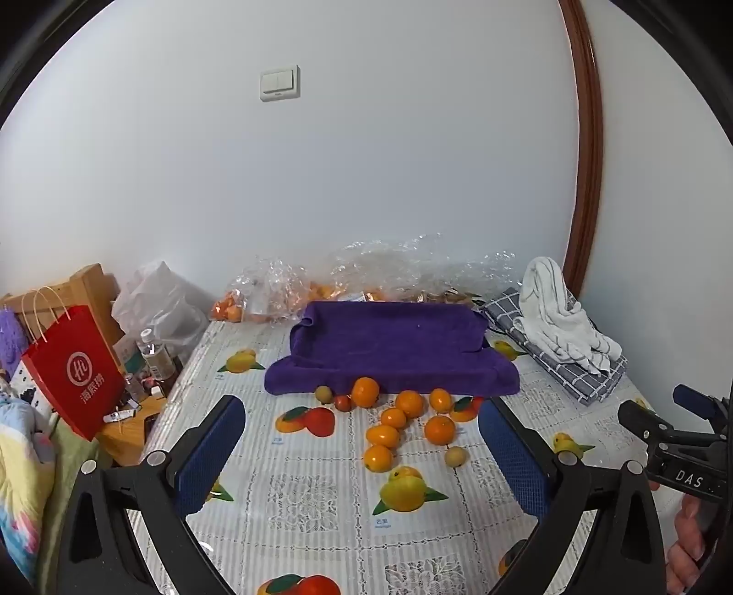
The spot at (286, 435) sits 34.4 centimeters from the camera.
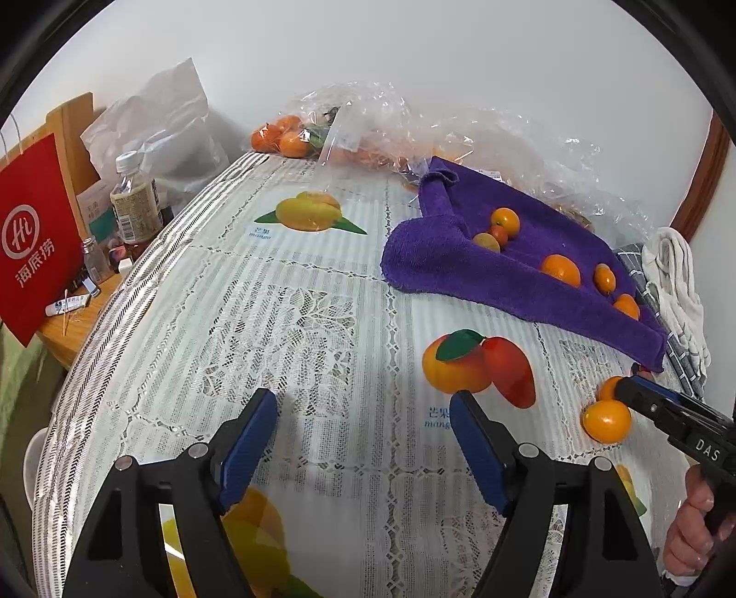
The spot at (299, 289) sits 16.7 centimeters from the camera.
